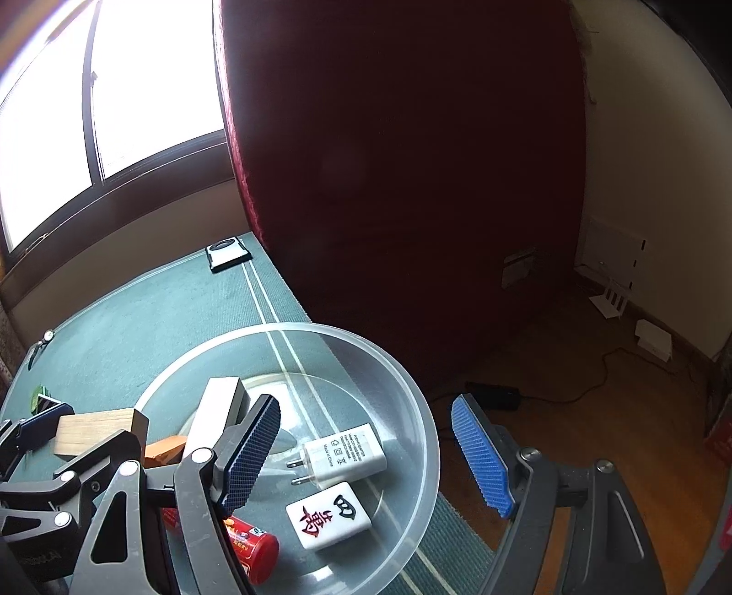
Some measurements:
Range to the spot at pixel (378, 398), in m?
0.198 m
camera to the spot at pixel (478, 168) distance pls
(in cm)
70.6 cm
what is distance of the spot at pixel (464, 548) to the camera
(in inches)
4.5 in
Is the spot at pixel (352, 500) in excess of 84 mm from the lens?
Yes
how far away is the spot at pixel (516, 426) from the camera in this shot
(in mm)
852 mm
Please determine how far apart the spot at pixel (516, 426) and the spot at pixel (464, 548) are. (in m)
0.907 m
